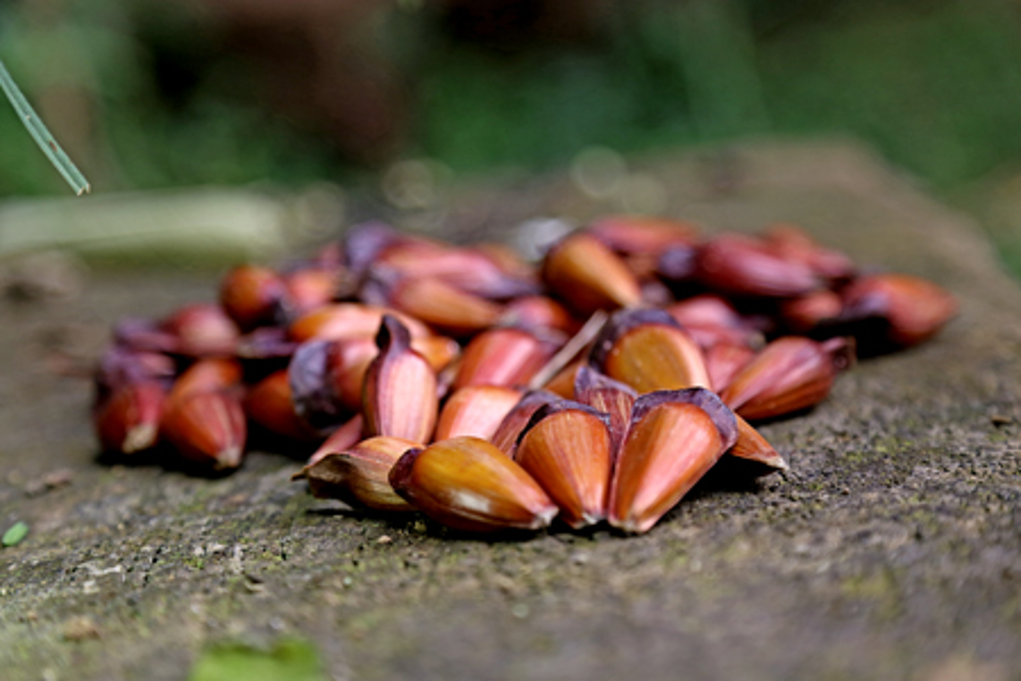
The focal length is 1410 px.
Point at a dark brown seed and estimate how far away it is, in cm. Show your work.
Pixel: (470, 486)
Edges: (395, 466), (554, 511)
Apparent size = √((554 - 395)² + (511 - 466)²) = 165 px
Actual size ≈ 3.9 cm
Depth = focal length × actual size / apparent size = 1410 × 3.9 / 165 = 33.3 cm
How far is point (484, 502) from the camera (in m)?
0.33
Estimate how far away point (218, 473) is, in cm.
42.8
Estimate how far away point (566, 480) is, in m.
0.33
